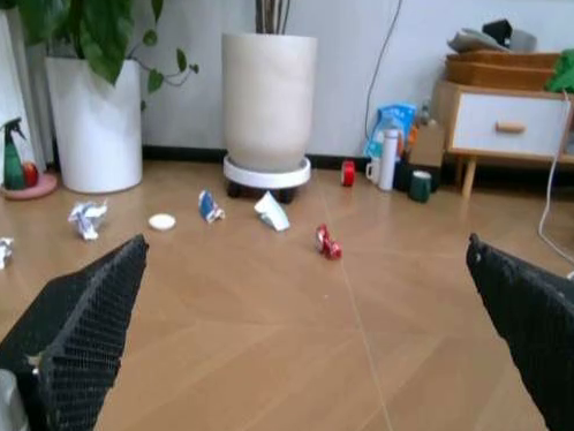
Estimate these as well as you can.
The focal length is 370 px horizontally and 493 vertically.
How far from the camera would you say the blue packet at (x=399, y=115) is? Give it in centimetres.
185.4

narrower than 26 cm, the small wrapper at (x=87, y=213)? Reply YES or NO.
YES

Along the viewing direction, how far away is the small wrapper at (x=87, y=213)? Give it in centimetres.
124.6

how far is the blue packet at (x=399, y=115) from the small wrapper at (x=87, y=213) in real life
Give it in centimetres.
146.3

